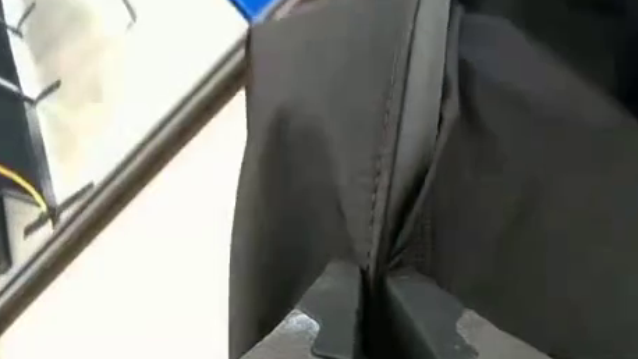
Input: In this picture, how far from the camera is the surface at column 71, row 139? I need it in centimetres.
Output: 212.2 centimeters
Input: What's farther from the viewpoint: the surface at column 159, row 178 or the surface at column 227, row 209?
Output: The surface at column 159, row 178
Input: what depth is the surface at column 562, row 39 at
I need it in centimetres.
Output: 18.1 centimeters
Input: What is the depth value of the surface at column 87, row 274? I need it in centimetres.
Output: 33.4 centimeters
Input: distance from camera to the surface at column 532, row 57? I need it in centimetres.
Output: 17.1 centimeters
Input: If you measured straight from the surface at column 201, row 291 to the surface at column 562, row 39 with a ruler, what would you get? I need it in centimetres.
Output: 23.1 centimeters
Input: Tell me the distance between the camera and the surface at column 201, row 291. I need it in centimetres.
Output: 27.4 centimeters
